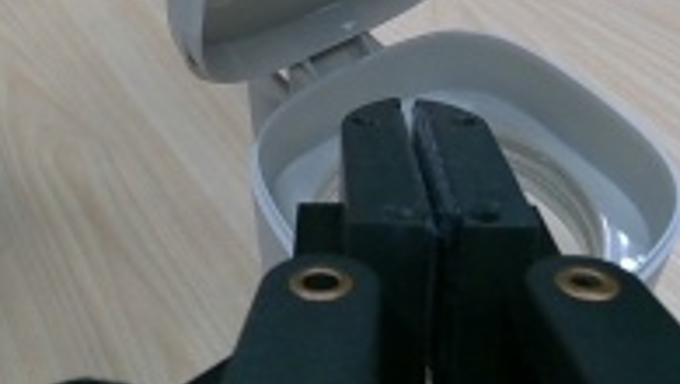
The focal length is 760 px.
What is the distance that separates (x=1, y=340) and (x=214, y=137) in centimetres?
10.4

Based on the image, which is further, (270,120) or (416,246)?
(270,120)

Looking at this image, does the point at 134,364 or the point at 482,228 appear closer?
the point at 482,228

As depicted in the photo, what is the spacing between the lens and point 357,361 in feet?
0.198

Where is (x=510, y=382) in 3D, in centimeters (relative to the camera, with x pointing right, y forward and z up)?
(1.7, 7.9, -1.9)

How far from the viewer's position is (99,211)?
0.907 ft

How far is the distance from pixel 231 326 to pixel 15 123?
0.136m

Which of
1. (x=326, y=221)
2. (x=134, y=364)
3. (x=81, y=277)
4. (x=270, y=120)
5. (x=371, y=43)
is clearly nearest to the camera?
(x=326, y=221)

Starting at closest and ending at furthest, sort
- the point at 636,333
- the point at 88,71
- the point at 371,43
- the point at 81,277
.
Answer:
the point at 636,333, the point at 371,43, the point at 81,277, the point at 88,71

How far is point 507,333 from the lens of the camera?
7.8cm

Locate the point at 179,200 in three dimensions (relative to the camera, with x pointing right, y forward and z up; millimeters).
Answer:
(-58, 278, -3)

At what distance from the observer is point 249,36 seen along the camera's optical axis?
0.573ft

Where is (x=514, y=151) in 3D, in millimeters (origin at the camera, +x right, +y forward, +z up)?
(41, 179, 10)

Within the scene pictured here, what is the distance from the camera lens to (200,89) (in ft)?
1.036

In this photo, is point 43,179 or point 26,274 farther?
point 43,179

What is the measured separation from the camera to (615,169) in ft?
0.530

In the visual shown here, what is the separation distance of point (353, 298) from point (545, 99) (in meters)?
0.117

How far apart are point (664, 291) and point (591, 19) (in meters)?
0.142

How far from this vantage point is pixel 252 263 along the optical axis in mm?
258

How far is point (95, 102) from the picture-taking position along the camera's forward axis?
0.313 m

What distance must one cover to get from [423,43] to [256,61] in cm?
3.9

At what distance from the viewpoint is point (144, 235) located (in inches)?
10.58
